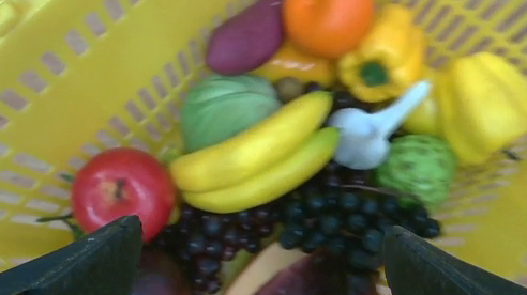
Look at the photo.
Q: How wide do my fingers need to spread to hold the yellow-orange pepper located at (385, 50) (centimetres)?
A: 8.1 centimetres
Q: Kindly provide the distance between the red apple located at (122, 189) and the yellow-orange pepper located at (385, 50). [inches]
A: 9.6 inches
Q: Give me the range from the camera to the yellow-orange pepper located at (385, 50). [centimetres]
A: 35.7 centimetres
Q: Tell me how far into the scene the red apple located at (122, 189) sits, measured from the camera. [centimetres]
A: 31.3 centimetres
